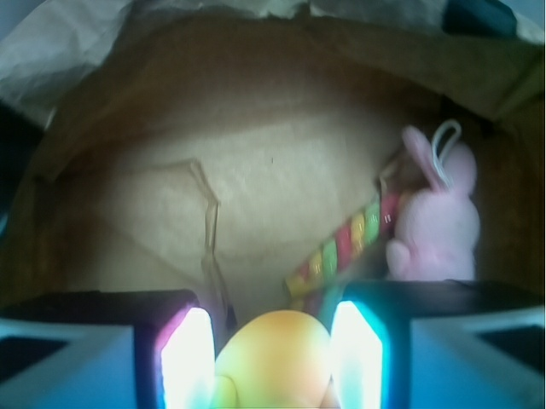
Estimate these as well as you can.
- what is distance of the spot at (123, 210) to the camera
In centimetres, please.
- 15.9 centimetres
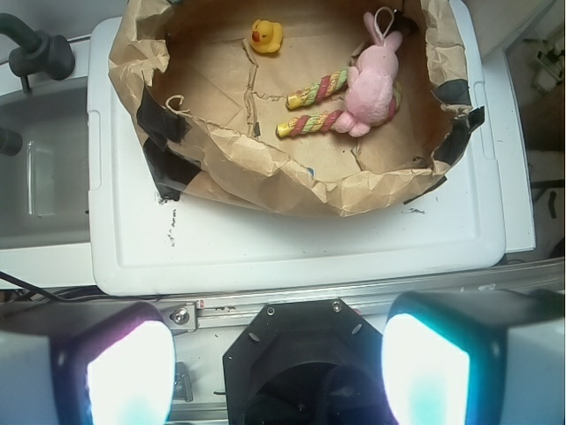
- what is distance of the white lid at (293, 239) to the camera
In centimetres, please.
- 28.8 centimetres
